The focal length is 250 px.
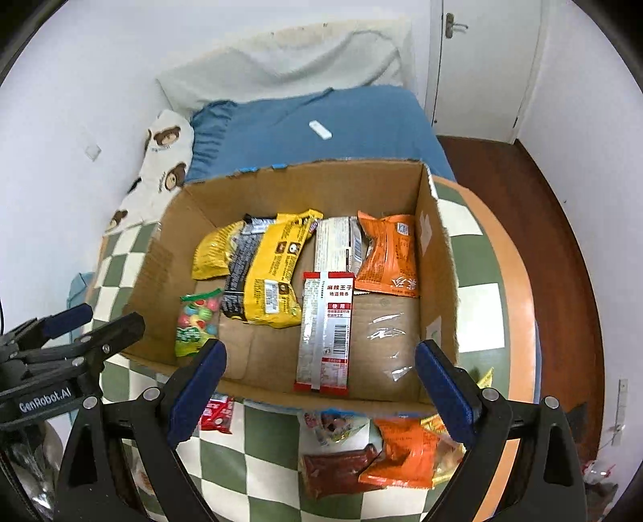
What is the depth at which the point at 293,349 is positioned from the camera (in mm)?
263

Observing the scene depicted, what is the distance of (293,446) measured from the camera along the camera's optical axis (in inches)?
8.73

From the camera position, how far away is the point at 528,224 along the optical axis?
1.074 metres

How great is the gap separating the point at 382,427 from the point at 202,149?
4.124 feet

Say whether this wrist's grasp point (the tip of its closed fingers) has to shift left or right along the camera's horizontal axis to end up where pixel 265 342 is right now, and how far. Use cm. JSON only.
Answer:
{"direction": "left", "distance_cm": 6.0}

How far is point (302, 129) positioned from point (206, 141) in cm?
49.3

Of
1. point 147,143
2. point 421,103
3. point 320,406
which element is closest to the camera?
point 320,406

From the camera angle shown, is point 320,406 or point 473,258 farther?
point 473,258

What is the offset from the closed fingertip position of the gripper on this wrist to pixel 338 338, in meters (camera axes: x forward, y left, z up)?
(0.112, -0.021, -0.031)

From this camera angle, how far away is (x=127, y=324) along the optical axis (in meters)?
0.108

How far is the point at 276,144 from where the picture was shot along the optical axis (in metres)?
0.947

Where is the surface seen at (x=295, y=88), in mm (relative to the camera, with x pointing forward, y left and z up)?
(1091, 119, 993)

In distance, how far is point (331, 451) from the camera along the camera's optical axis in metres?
0.210

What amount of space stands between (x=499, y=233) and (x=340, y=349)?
0.250m

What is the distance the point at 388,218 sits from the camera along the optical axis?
0.960ft

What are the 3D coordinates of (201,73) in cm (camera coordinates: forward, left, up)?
(94.5, 64.2, 110.0)

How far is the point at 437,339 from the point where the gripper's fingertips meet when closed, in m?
0.114

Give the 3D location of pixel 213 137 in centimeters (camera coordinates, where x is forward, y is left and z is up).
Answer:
(103.6, 51.5, 66.5)

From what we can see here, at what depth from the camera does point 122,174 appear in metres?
0.852

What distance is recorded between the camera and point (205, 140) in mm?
1036

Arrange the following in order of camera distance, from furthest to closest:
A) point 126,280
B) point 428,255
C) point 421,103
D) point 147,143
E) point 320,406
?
1. point 421,103
2. point 147,143
3. point 126,280
4. point 428,255
5. point 320,406

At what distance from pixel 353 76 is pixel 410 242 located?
1250mm

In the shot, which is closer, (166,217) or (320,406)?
(320,406)

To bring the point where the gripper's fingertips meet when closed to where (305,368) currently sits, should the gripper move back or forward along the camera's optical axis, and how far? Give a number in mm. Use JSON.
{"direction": "forward", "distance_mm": 111}

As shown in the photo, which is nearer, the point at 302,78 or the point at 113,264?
the point at 113,264

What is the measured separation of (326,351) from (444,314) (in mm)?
120

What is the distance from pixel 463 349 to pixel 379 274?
0.122 metres
